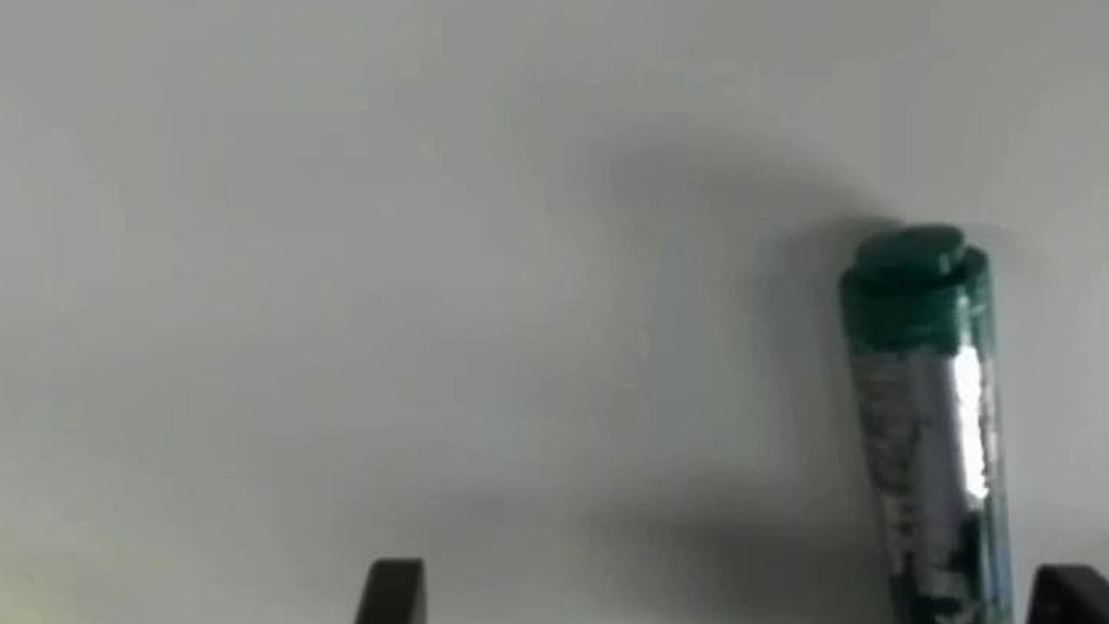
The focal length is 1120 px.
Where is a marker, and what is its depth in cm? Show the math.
Pixel: (919, 275)
Edges: (882, 541), (1005, 531)
Size in pixels = sqrt((1005 - 882)^2 + (541 - 531)^2) = 123 px
Actual size ≈ 1.8 cm
Depth = focal length * actual size / size in pixels = 1120 * 1.8 / 123 = 16.4 cm
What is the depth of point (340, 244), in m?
0.173
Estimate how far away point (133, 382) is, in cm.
19.1
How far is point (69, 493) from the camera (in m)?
0.205
